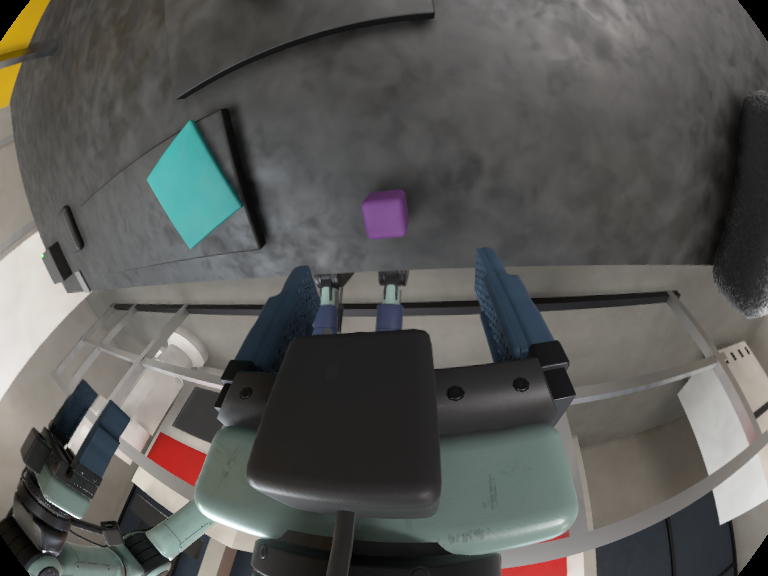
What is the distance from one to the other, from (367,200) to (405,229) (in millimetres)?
45

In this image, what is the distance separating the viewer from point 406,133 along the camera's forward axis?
0.768 ft

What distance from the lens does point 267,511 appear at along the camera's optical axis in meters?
0.043

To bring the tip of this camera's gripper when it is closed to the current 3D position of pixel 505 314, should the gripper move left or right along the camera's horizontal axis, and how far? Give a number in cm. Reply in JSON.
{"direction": "right", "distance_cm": 4.2}

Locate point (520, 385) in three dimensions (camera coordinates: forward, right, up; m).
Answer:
(0.062, 0.035, -0.025)

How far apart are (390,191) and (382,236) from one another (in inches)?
1.85

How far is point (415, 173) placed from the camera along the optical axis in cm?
25.6

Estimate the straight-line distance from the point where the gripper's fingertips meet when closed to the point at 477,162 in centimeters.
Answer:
16.6

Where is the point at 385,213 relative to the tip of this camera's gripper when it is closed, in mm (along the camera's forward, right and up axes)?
(87, -4, 61)

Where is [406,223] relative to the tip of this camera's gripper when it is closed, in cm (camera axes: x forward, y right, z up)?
(9.9, 1.6, 5.5)

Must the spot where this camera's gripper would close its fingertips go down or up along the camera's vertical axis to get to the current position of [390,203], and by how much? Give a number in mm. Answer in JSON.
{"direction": "up", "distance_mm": 69}

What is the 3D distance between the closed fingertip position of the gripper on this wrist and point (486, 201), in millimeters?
166

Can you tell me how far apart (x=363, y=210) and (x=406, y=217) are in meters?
0.043

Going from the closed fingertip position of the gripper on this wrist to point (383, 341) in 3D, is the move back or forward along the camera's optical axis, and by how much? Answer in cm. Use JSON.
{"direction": "back", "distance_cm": 10.4}

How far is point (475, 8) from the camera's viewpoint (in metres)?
0.147

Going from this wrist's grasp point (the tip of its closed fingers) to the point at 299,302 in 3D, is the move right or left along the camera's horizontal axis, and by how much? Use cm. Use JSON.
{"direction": "left", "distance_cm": 4.8}

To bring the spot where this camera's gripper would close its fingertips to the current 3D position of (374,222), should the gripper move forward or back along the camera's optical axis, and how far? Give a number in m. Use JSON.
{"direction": "forward", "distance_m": 0.093}

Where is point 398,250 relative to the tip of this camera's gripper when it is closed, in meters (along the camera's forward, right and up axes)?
(0.152, 0.011, 0.036)

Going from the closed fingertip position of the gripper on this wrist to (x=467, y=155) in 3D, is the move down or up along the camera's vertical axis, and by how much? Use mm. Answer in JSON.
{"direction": "up", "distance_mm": 122}

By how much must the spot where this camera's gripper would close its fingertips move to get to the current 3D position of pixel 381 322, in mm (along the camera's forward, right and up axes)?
(566, -12, -98)
